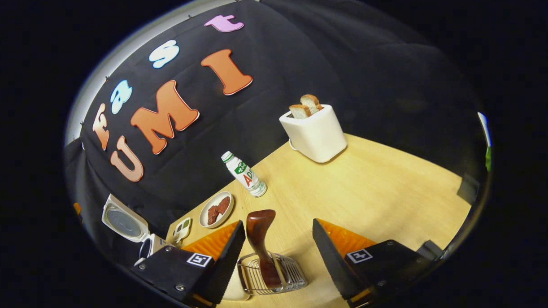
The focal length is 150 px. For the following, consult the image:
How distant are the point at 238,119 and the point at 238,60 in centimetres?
35.4

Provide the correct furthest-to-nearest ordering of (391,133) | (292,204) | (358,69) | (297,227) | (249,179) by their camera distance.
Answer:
1. (391,133)
2. (358,69)
3. (249,179)
4. (292,204)
5. (297,227)

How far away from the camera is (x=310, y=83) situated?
0.67 metres

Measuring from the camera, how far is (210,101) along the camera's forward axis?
0.60 metres

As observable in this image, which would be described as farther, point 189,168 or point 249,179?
point 189,168

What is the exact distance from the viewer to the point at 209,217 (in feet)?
1.61

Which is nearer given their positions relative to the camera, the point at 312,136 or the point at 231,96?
the point at 312,136

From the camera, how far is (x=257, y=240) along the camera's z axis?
131mm

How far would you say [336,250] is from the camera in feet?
0.25

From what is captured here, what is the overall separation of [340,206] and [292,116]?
0.36 m

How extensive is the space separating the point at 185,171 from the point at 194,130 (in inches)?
10.44

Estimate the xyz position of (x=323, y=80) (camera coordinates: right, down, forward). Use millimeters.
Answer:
(276, -475, 675)

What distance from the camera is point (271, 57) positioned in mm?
582

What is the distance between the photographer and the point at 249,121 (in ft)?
2.25

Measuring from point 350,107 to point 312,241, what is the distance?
82.6cm

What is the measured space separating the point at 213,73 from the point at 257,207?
27.31 inches

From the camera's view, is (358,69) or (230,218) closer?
(230,218)

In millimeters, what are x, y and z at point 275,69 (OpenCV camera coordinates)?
(5, -486, 612)

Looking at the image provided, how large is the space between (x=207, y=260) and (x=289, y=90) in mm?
765

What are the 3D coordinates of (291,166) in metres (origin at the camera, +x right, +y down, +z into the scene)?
(0.063, 0.050, 0.521)

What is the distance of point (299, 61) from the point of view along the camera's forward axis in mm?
611

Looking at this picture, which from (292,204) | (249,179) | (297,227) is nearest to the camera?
(297,227)

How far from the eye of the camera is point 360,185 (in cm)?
28.3
